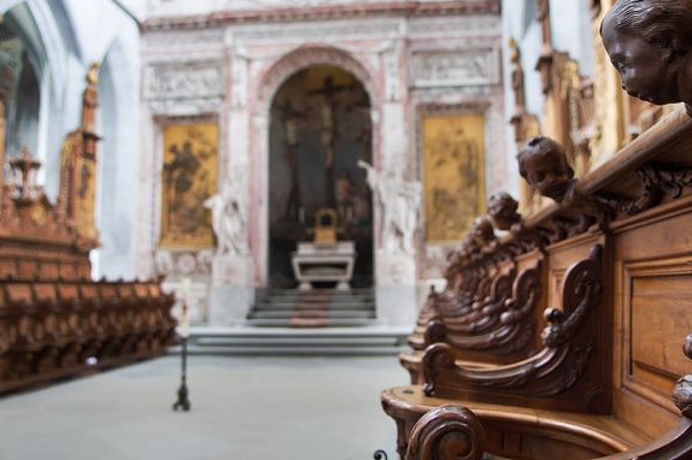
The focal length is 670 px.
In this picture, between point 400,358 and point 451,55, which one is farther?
point 451,55

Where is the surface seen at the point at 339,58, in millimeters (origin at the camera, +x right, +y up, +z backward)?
(-128, 3364, -13044)

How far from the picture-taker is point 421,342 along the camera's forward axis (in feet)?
9.94

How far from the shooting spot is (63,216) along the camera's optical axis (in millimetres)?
10527

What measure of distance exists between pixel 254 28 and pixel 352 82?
2.72m

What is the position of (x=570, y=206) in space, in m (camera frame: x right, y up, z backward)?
(0.57, 0.06, -1.69)

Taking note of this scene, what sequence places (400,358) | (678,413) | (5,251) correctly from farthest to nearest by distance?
(5,251) → (400,358) → (678,413)

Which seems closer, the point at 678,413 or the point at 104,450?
the point at 678,413

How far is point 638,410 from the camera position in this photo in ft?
4.57

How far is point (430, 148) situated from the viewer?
41.5 ft

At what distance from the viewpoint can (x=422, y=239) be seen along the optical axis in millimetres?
12368

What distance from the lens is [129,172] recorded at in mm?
13012

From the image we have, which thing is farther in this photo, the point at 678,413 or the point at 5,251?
the point at 5,251

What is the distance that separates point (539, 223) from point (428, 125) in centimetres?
1071

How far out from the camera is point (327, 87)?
14.8 metres

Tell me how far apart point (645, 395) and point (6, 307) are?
5212mm

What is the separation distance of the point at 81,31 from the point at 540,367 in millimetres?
11923

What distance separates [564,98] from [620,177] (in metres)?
5.99

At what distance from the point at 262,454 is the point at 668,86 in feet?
8.92

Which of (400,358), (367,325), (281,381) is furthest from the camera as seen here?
(367,325)

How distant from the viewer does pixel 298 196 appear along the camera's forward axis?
48.5ft

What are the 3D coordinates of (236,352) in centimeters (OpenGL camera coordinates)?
(-134, -150, -833)

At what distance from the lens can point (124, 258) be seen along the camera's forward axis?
1280 cm
